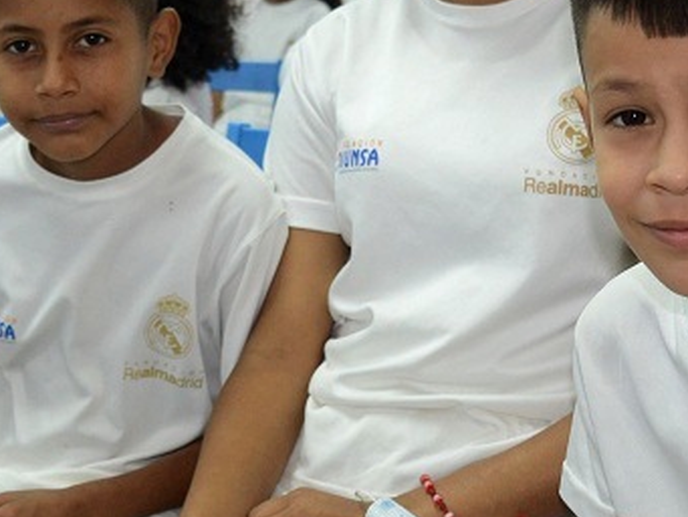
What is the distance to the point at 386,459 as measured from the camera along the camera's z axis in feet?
4.52

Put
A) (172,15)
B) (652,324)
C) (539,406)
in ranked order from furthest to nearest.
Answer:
1. (172,15)
2. (539,406)
3. (652,324)

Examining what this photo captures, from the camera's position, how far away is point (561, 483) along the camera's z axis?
123 cm

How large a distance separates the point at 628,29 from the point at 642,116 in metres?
0.06

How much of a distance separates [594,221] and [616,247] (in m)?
0.03

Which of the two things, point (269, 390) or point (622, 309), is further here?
point (269, 390)

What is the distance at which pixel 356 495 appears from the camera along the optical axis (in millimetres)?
1376

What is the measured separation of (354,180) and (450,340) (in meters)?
0.19

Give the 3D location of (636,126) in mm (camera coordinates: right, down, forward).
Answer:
(203, -93, 1039)

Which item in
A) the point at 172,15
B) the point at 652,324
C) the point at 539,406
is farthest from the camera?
the point at 172,15

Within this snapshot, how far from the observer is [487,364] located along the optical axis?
137cm

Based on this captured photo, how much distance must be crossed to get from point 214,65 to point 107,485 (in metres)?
1.16

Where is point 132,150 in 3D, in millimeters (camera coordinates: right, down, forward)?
(-227, -115, 1563)

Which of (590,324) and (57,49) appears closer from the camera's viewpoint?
(590,324)

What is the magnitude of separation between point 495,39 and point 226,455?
48 centimetres

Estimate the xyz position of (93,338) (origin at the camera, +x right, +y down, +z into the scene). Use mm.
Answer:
(-258, 82, 1510)

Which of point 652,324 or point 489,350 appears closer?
point 652,324

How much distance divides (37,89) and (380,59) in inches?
13.8

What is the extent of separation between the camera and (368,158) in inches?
56.9

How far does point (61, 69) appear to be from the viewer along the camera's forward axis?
1.47m

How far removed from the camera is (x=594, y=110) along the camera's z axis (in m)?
1.05

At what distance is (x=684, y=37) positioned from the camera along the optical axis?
39.6 inches

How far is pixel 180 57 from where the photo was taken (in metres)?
2.48
